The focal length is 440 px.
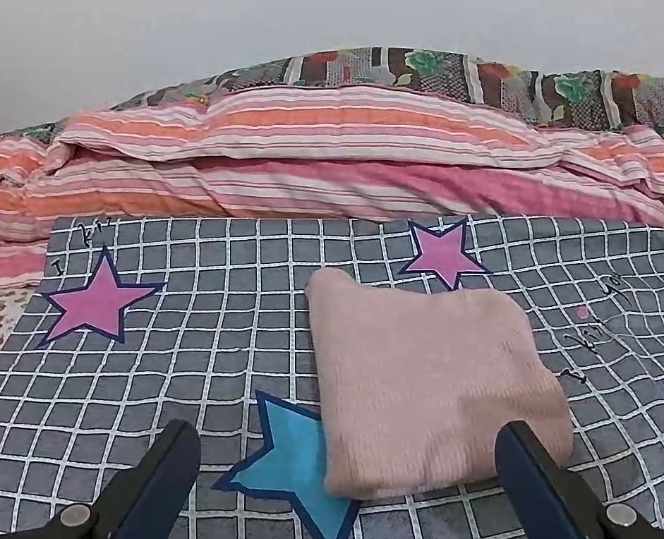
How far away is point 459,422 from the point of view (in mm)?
298

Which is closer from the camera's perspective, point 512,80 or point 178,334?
point 178,334

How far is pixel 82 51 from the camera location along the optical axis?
0.768 m

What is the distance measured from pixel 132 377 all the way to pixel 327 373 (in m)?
0.204

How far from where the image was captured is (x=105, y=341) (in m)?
0.449

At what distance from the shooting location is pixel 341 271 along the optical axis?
1.679 ft

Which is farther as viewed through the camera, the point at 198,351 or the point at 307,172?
the point at 307,172

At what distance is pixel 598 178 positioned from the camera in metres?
0.577

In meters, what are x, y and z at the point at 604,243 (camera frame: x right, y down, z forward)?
(0.404, -0.047, 0.557)

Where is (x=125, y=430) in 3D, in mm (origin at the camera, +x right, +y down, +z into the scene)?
(-188, 141, 341)

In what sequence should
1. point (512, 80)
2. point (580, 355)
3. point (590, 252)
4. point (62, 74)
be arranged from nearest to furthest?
1. point (580, 355)
2. point (590, 252)
3. point (512, 80)
4. point (62, 74)

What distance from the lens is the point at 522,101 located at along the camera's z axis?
0.675m

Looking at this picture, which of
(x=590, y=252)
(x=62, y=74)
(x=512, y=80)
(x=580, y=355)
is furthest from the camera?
(x=62, y=74)

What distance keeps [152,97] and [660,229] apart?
901 mm

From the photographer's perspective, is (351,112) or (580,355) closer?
(580,355)

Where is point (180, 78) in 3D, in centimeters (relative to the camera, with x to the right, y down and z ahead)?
(-30.3, -38.8, 77.8)

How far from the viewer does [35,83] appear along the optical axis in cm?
81.0

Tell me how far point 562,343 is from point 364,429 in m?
0.281

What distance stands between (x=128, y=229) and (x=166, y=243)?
6.7 cm

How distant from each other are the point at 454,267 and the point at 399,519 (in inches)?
14.19

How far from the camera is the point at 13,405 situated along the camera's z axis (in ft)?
1.152

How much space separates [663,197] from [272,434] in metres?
0.697

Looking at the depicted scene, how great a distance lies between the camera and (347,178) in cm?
59.0
